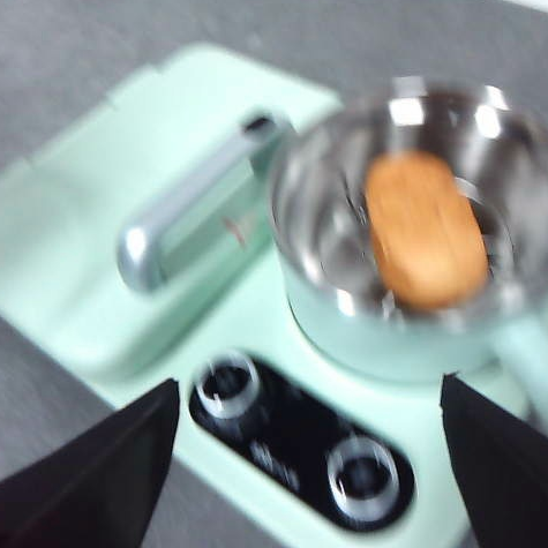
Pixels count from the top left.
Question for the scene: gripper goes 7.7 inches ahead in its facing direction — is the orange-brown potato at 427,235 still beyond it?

No.

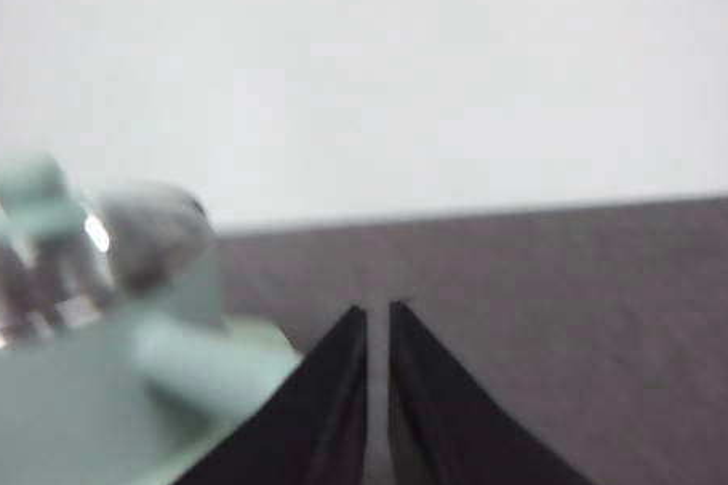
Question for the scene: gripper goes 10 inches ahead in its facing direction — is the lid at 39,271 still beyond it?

No.

